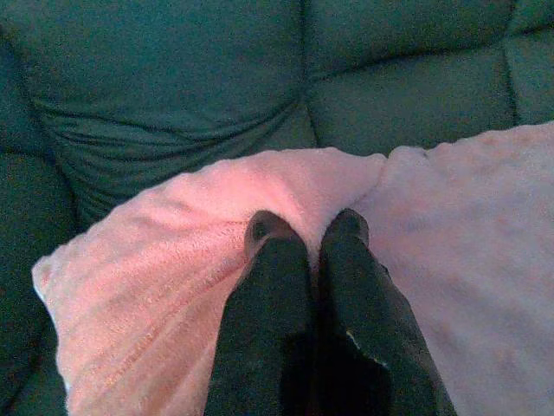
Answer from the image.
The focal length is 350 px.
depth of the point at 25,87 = 22.1 in
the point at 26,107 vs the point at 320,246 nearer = The point at 320,246
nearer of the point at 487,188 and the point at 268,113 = The point at 487,188
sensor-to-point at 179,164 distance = 23.9 in
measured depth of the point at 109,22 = 20.3 in
